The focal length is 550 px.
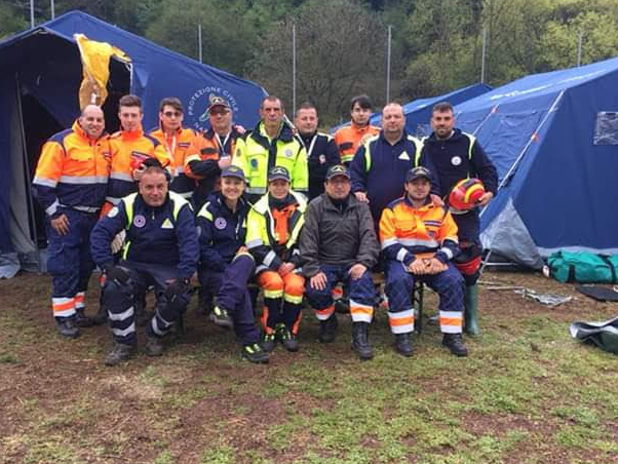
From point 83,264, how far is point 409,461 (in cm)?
295

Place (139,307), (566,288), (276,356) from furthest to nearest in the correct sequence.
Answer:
1. (566,288)
2. (139,307)
3. (276,356)

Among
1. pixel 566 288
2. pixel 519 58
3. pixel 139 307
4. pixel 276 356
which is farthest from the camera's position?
pixel 519 58

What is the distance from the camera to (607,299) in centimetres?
536

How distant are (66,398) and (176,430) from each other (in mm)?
801

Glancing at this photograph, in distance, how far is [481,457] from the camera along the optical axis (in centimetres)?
258

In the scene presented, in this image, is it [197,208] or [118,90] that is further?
[118,90]

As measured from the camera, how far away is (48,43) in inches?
224

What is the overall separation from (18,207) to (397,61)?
1029 inches

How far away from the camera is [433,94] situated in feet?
90.3

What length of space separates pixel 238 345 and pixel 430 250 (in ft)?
5.13

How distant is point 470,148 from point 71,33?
3.90 m

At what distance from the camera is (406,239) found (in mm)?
4089

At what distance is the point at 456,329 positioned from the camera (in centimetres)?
392

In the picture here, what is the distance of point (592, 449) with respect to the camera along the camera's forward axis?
2.69 m

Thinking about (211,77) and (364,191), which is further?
(211,77)

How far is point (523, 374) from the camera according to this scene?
140 inches

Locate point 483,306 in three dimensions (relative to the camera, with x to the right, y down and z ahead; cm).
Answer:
(161, 69, 518)

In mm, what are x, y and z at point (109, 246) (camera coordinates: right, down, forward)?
(-1355, 101, 3709)

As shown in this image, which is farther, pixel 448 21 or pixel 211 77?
pixel 448 21

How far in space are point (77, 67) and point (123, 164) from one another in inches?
93.4

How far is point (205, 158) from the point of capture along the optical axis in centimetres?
448

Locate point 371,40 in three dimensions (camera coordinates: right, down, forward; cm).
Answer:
(285, -880, 2534)
